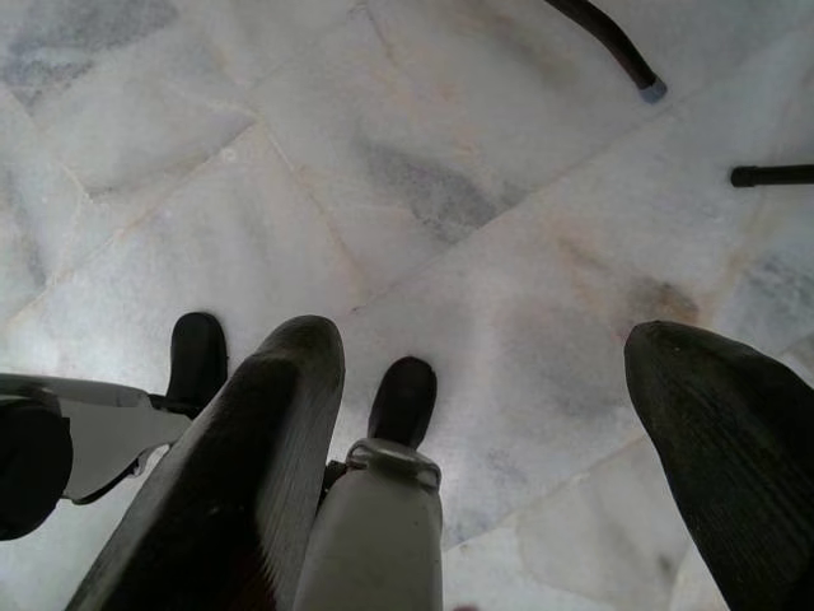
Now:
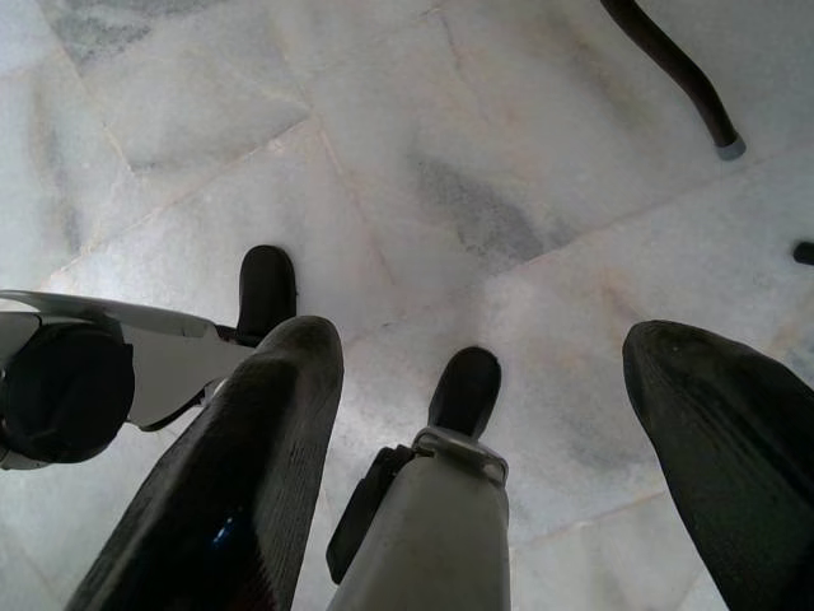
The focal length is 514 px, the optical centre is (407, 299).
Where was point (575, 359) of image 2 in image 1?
[544, 314]
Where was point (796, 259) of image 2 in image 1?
[734, 184]
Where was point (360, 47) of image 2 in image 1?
[295, 51]
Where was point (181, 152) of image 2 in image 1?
[136, 173]
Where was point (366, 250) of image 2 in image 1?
[327, 239]
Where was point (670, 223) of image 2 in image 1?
[611, 169]
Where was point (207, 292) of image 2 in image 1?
[177, 304]
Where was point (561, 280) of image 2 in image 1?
[518, 239]
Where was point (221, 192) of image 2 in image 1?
[180, 205]
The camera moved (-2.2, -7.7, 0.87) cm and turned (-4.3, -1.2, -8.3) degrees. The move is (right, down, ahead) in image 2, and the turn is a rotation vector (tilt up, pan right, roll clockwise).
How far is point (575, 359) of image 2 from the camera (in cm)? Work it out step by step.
Match in image 1: (544, 314)
Lens distortion: small
Without the rotation = (544, 314) rotated by (4.3, 1.2, 8.3) degrees = (555, 296)
Shift in y = 296 - 359 = -63 px
Pixels from centre = 296 - 299 = -3 px
Depth = (focal length × move down - pixels from centre × move ahead) / shift = (514 × (-7.7) - (-3) × 0.87) / (-63) = (-3957.8 - (-2.61)) / (-63) = -3955.19 / (-63) = 62.8 cm
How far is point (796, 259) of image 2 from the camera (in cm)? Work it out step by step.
Match in image 1: (734, 184)
Lens distortion: small
Without the rotation = (734, 184) rotated by (4.3, 1.2, 8.3) degrees = (771, 192)
Shift in y = 192 - 259 = -67 px
Pixels from centre = 192 - 299 = -107 px
Depth = (focal length × move down - pixels from centre × move ahead) / shift = (514 × (-7.7) - (-107) × 0.87) / (-67) = (-3957.8 - (-93.09)) / (-67) = -3864.71 / (-67) = 57.7 cm
